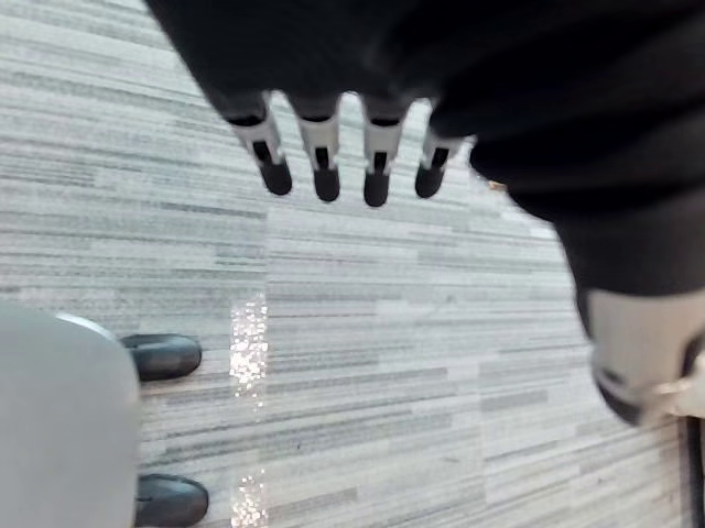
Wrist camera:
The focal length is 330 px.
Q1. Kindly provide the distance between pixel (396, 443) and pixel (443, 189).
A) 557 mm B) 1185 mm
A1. A)

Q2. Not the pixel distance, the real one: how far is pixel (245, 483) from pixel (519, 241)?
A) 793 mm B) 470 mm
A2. A)

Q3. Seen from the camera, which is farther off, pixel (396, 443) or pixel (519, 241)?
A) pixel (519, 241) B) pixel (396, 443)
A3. A)

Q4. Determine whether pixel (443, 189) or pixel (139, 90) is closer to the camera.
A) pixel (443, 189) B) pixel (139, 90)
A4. B)

